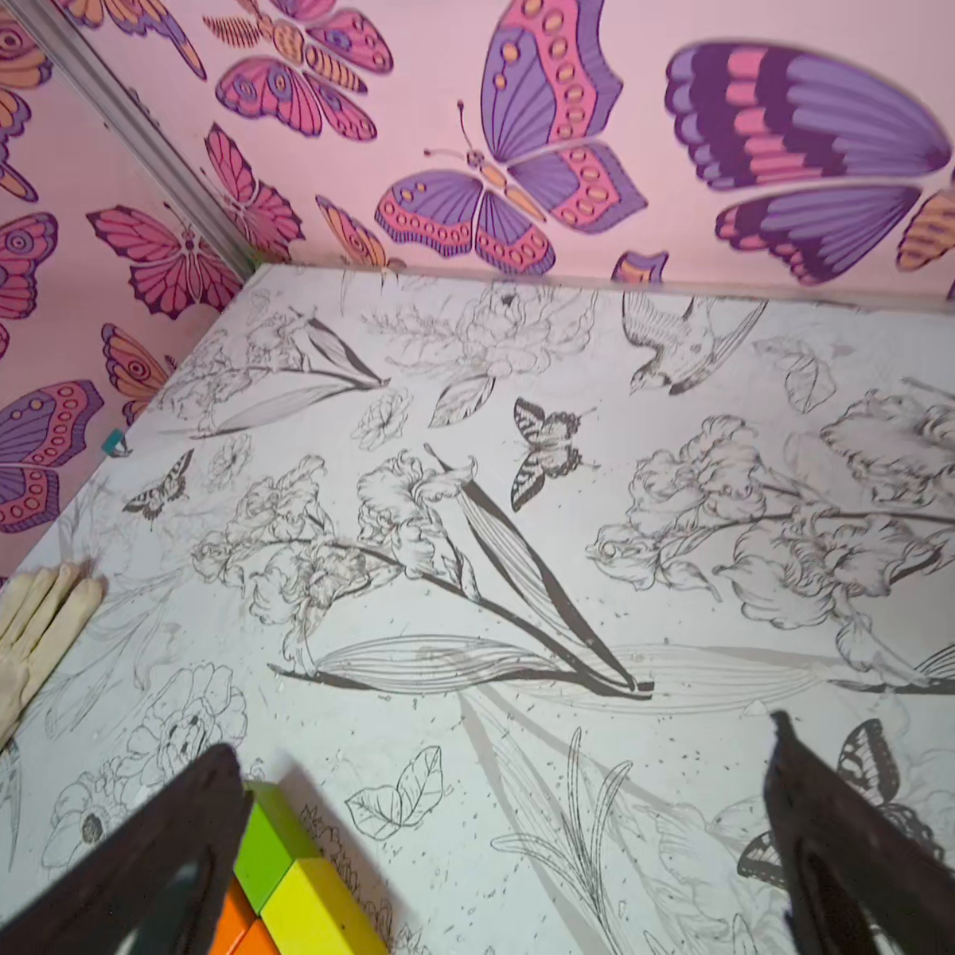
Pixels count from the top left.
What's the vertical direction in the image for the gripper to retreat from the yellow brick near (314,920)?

up

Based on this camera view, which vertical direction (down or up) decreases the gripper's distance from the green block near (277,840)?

down

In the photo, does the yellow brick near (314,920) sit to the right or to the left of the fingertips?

left

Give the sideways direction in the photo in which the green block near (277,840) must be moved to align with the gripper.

right

